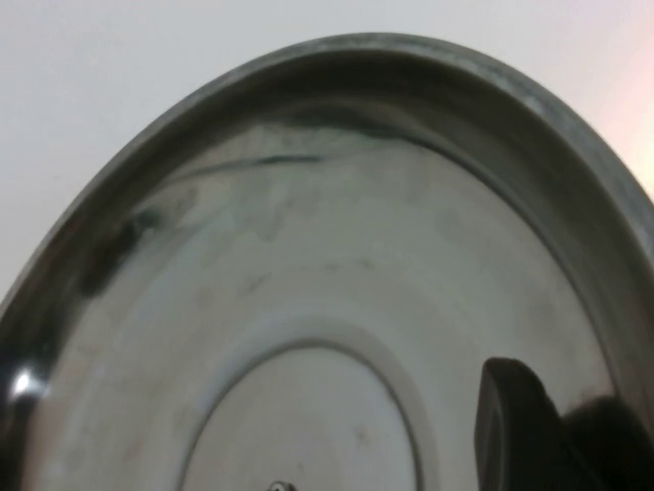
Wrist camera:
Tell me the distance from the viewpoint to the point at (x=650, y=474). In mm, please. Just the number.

97

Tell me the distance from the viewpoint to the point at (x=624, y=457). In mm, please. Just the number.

104

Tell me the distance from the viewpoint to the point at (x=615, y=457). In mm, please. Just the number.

107

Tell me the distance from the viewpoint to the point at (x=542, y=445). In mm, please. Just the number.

82

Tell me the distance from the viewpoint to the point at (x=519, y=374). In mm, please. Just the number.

104

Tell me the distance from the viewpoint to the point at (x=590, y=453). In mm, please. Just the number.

118

